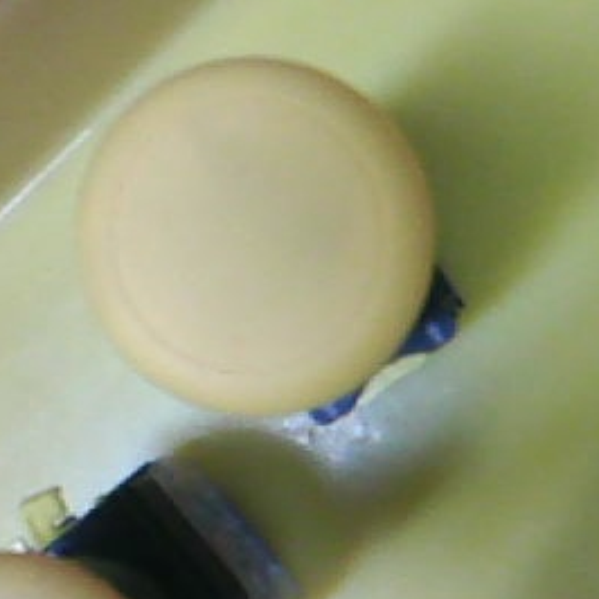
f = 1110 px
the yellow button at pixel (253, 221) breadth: 0.04 meters
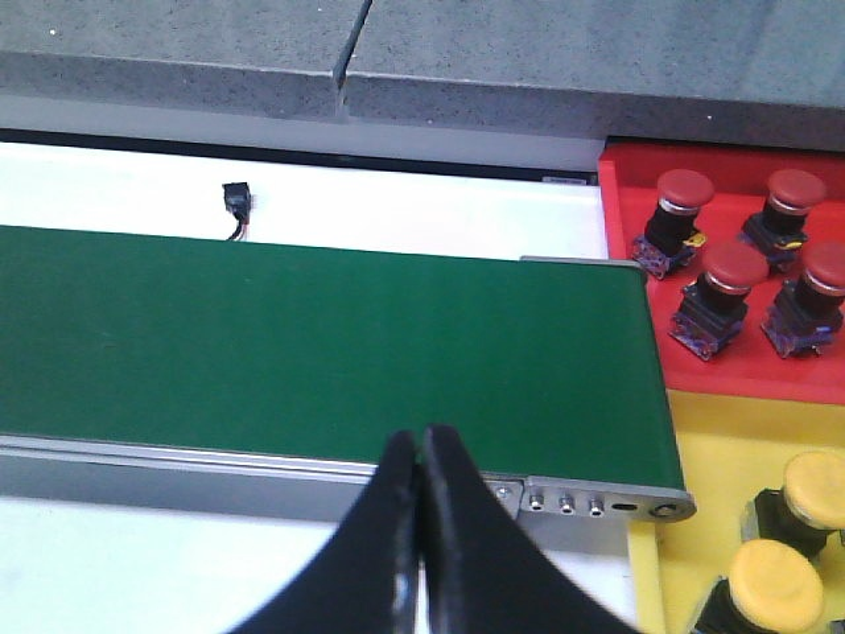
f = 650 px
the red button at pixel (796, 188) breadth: 0.04 meters
